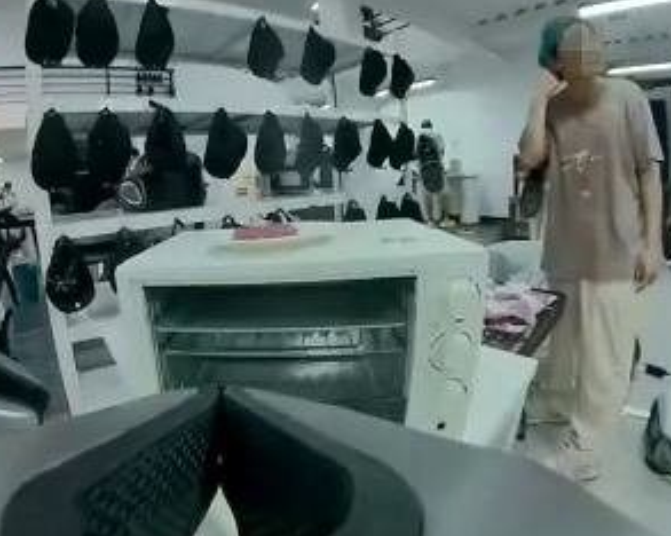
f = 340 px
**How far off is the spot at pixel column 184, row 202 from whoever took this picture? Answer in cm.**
129.5

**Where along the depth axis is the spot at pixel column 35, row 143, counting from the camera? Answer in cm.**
74.8

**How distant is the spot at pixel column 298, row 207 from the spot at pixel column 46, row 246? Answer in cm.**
107.4

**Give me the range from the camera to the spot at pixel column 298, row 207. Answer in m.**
1.594

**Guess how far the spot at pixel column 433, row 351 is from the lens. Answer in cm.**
42.1

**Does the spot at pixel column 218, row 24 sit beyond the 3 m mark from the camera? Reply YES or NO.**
NO

